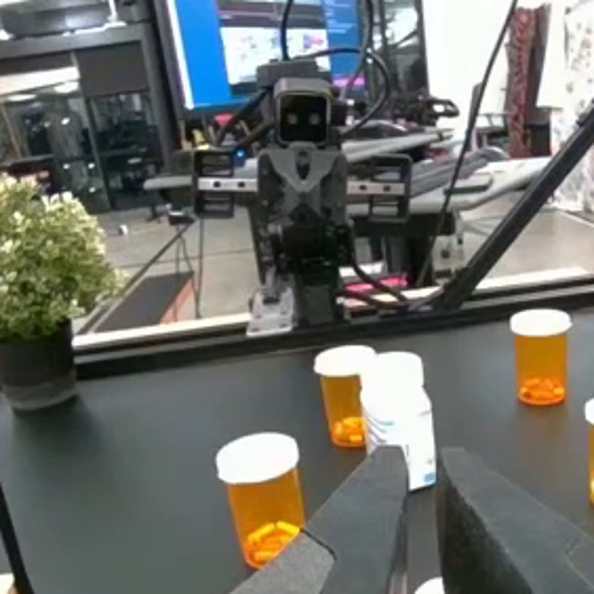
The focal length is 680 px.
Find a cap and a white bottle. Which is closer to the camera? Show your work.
Cap: pixel (258, 456), depth ≈ 38.3 cm
White bottle: pixel (394, 401), depth ≈ 43.1 cm
Comparison: 38.3 < 43.1
Closer: cap
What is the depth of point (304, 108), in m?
0.577
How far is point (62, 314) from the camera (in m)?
0.605
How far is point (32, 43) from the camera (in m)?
4.729
